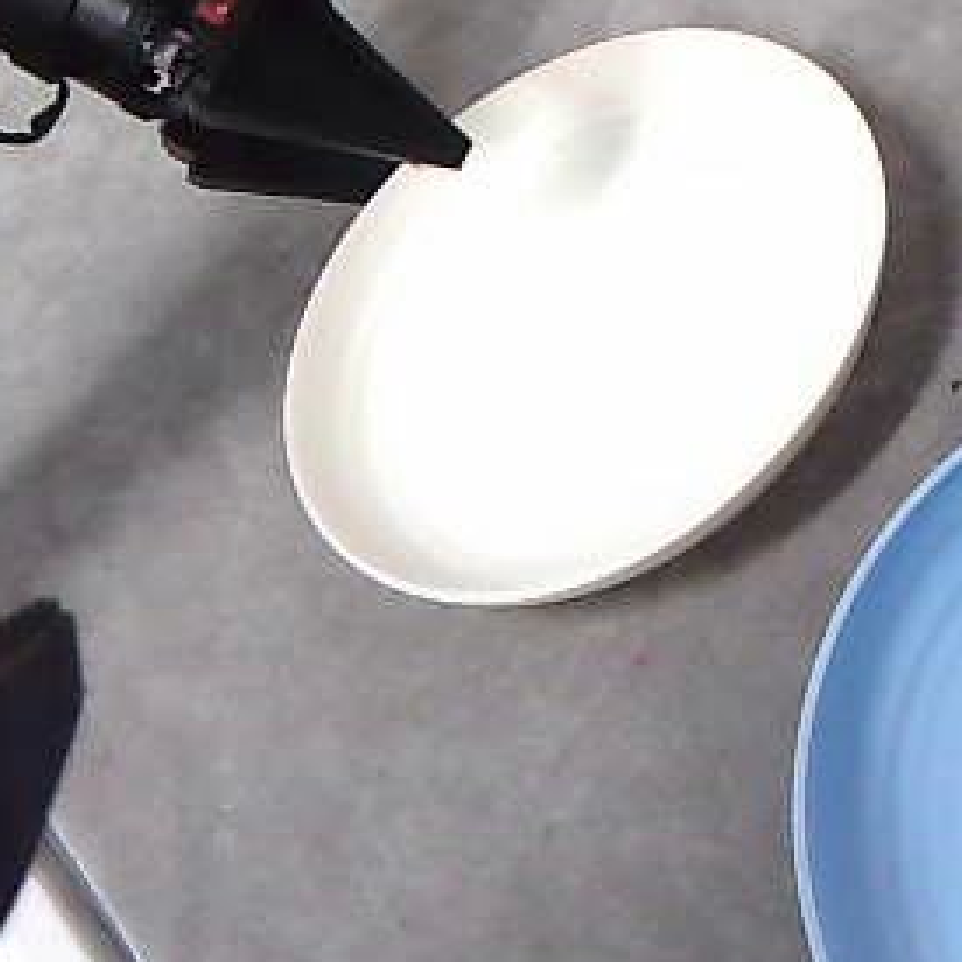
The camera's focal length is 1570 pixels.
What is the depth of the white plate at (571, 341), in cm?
44.7
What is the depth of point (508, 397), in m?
0.476
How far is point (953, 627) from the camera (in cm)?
36.1
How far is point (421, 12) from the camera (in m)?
0.631
